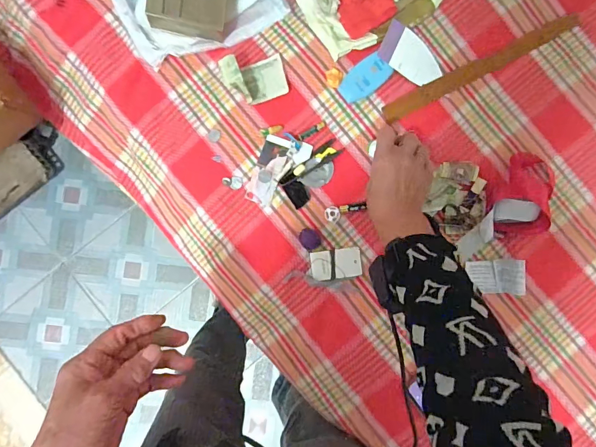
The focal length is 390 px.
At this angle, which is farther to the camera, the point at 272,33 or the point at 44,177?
the point at 44,177

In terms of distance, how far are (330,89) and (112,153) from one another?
0.354 m

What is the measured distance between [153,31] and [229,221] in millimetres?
303

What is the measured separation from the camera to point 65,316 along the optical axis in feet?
4.293

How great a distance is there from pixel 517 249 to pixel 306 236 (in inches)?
12.35

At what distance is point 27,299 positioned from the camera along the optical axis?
1318mm

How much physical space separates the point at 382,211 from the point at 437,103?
0.217m

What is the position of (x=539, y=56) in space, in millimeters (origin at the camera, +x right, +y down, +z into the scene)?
(369, -255, 564)

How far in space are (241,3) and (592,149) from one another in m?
0.580

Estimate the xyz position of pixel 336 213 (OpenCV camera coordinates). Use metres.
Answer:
(0.057, -0.014, 0.563)

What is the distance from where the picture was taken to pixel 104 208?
1297 mm

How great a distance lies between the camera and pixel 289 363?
616 mm

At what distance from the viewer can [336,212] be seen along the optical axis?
563mm

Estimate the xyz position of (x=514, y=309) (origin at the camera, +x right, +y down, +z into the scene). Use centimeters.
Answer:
(31.8, 12.6, 55.2)

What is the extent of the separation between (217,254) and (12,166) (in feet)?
3.437

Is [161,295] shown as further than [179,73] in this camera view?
Yes

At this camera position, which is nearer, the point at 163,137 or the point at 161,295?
the point at 163,137

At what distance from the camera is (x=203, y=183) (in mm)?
587

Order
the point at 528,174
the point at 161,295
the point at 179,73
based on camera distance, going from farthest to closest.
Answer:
the point at 161,295 > the point at 179,73 > the point at 528,174

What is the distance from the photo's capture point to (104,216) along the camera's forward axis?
1296 mm

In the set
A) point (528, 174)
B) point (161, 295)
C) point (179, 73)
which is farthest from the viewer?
point (161, 295)

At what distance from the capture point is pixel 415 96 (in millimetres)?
573

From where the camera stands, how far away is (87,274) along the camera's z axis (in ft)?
4.298
